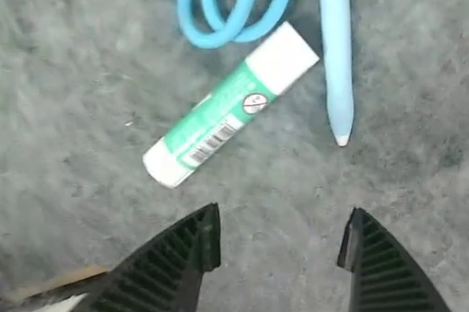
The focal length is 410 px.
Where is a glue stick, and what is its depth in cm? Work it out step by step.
Pixel: (283, 57)
Edge pixels: (154, 177), (303, 39)
Span in pixels = √((303 − 154)² + (177 − 39)²) = 203 px
True span ≈ 8.0 cm
Distance = focal length × true span ÷ span in pixels = 410 × 8.0 ÷ 203 = 16.2 cm
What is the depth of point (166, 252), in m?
0.11
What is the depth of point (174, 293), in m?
0.10
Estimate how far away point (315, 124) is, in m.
0.18
